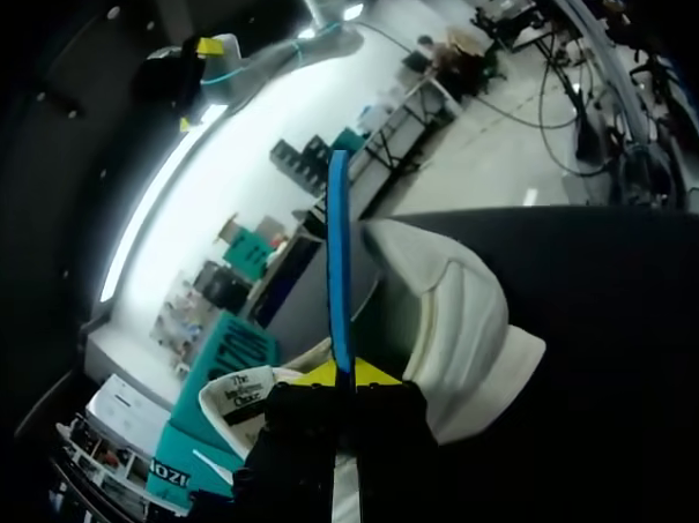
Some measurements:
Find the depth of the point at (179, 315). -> I'd estimate 265.3 centimetres.
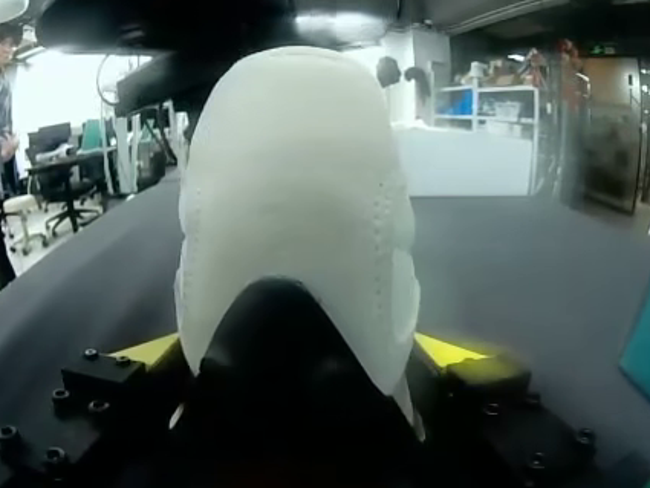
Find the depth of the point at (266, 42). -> I'd estimate 11.0 centimetres.
